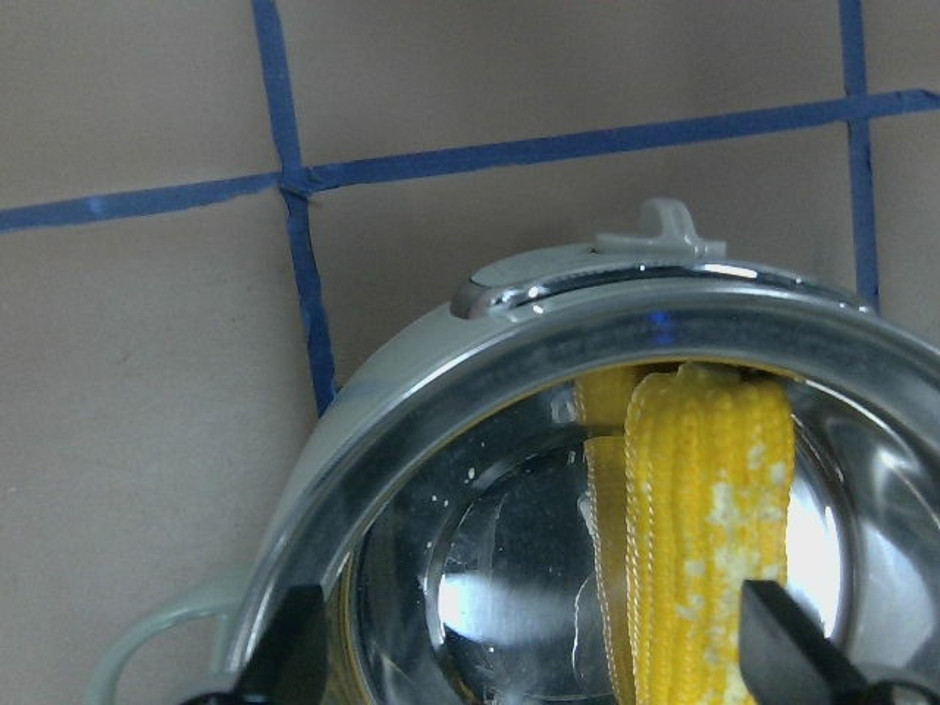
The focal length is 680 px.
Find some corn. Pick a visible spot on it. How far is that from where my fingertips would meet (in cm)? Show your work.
Where the fingertips would meet: at (526, 599), depth ≈ 16.0 cm
Corn: at (710, 432), depth ≈ 19.7 cm
Forward = object depth - fingertip depth = 19.7 - 16.0 = 3.7 cm
Right of the fingertips ≈ 5.6 cm
Down from the fingertips ≈ -3.5 cm
Total distance = √(forward² + right² + down²) = √(3.7² + 5.6² + (-3.5)²) = 7.6 cm
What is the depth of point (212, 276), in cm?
27.7
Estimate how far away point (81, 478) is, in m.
0.283
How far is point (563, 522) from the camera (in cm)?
26.9
